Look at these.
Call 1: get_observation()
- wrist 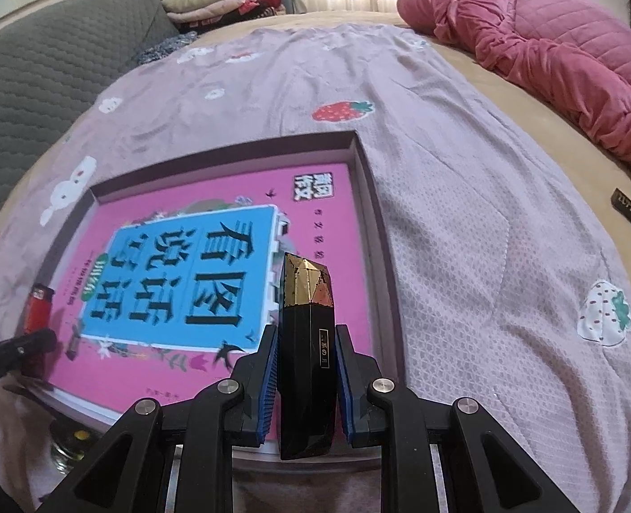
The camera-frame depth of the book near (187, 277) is 17.6 centimeters.
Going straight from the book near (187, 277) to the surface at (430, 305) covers 15.7 centimeters.
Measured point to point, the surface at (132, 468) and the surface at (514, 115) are 52.0 centimeters apart.
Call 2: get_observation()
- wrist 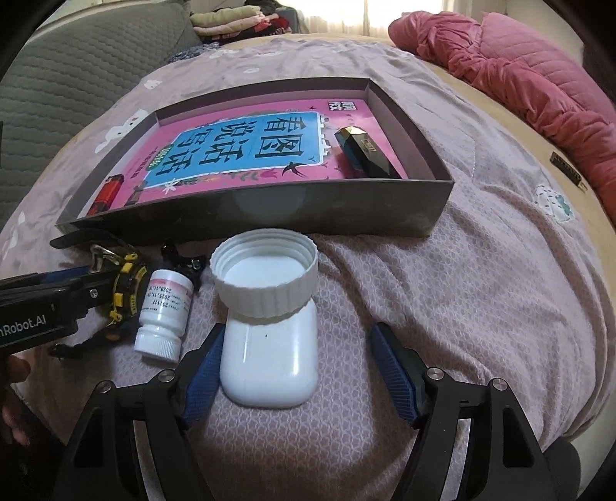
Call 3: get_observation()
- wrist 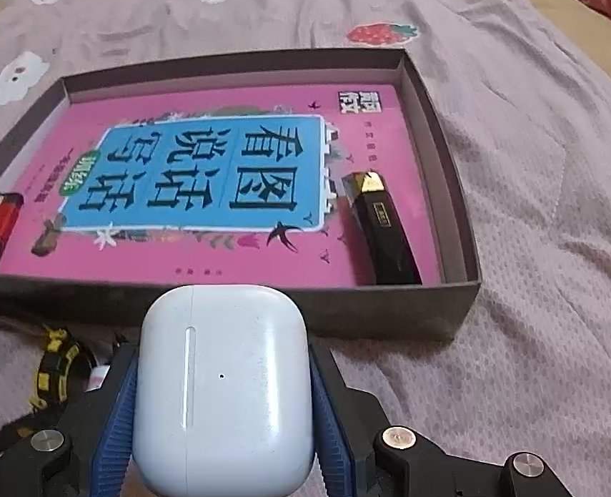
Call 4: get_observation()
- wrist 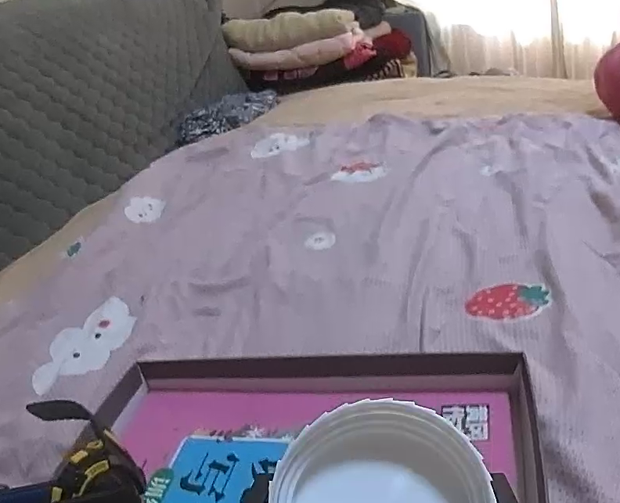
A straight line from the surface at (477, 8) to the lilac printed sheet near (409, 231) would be 244.3 centimeters long.
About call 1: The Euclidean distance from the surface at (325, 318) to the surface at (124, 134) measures 48.2 centimeters.
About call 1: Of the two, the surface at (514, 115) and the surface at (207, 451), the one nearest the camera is the surface at (207, 451).
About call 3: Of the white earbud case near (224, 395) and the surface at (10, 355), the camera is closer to the white earbud case near (224, 395).
